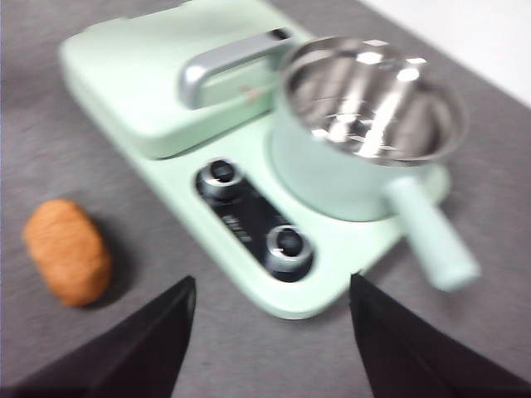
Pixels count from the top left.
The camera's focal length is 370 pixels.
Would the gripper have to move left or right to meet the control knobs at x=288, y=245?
That's right.
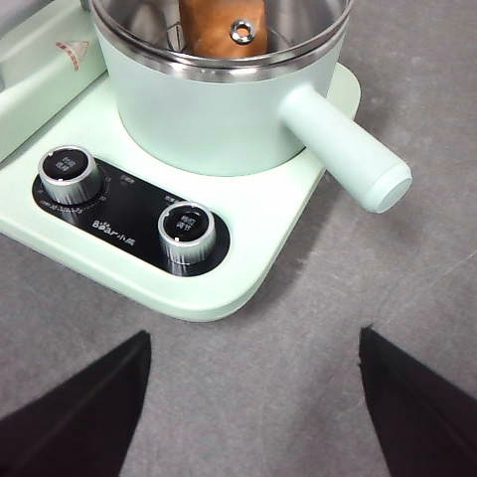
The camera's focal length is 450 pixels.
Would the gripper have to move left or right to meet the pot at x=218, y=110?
That's left.
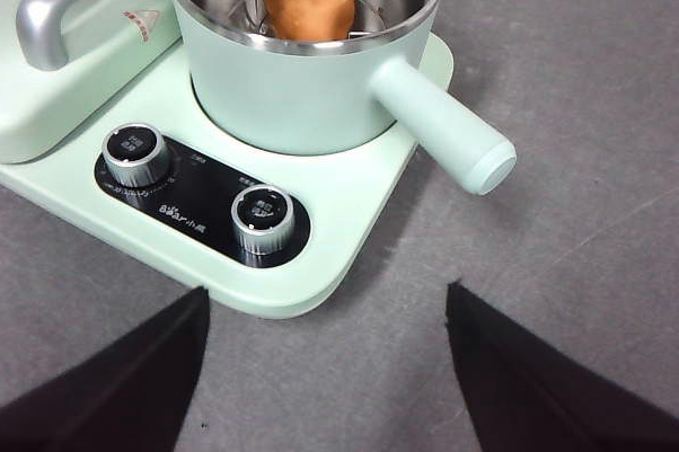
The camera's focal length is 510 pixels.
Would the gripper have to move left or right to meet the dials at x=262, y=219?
That's left.
